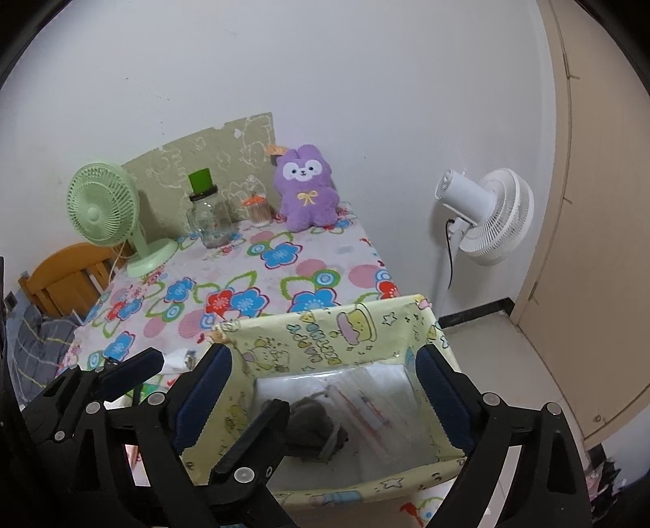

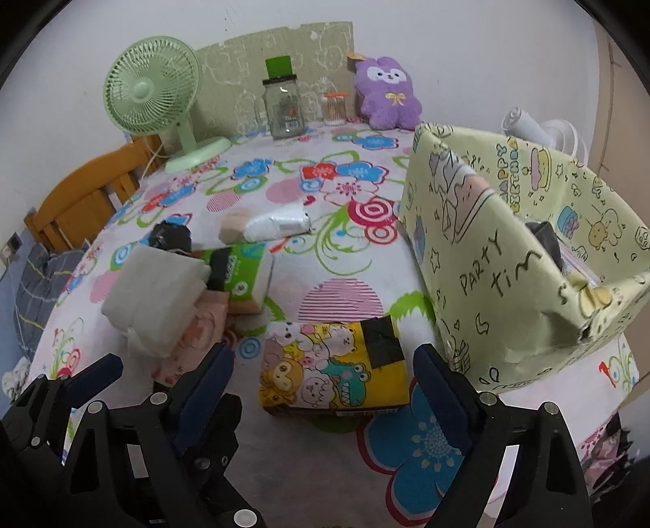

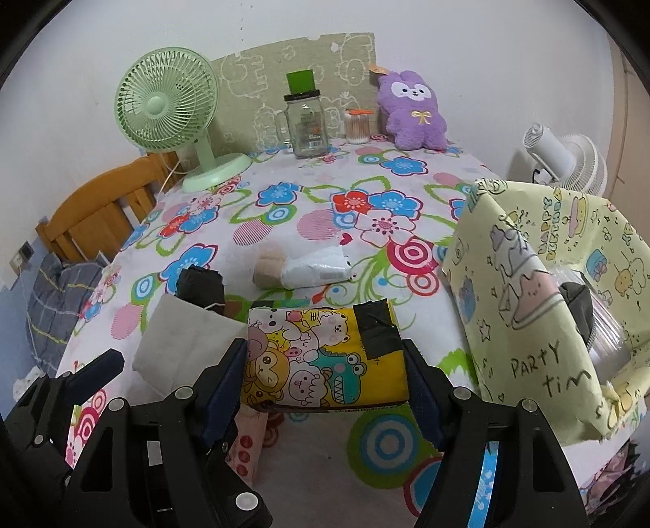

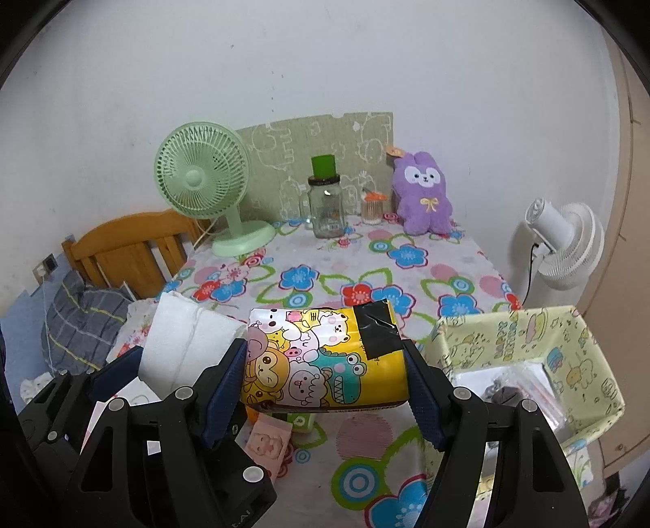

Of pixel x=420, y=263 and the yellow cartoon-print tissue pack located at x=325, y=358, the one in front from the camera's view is the yellow cartoon-print tissue pack located at x=325, y=358.
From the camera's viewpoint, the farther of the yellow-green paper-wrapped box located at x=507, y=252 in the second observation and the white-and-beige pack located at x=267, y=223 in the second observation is the white-and-beige pack.
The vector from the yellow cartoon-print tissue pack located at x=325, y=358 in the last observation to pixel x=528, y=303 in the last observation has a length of 117.0 centimeters.
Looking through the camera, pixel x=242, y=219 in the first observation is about 67.9 centimeters away.
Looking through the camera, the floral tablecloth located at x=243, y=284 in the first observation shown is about 42.7 centimeters away.
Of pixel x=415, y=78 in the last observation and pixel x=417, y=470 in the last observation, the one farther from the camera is pixel x=415, y=78 in the last observation.
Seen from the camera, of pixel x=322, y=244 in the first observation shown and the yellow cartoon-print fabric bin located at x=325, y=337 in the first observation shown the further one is pixel x=322, y=244 in the first observation shown.
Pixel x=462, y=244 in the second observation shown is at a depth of 9.9 centimeters.
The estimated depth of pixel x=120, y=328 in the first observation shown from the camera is 37.3 centimeters.
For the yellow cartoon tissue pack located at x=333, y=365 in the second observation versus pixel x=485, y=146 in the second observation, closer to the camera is the yellow cartoon tissue pack located at x=333, y=365 in the second observation.
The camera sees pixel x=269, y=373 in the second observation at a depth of 11.7 centimeters.
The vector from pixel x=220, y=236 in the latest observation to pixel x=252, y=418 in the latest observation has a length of 51.4 centimeters.
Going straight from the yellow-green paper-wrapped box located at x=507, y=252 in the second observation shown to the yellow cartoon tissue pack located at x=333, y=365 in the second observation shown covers 9.2 centimeters.
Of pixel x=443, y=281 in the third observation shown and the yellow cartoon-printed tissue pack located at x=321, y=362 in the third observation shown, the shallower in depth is the yellow cartoon-printed tissue pack located at x=321, y=362 in the third observation shown.
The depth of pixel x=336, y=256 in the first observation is 45.9 centimeters.
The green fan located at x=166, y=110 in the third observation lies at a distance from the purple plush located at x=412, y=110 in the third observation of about 46.5 centimeters.
